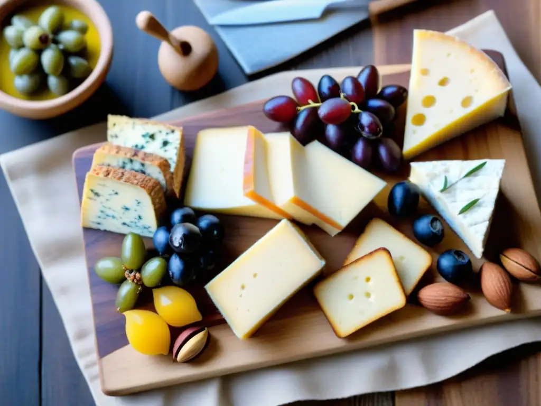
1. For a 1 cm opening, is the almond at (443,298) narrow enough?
No
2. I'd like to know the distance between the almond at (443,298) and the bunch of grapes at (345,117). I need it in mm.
127 mm
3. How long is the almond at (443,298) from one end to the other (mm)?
32 mm
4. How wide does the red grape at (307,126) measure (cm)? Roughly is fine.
2 cm
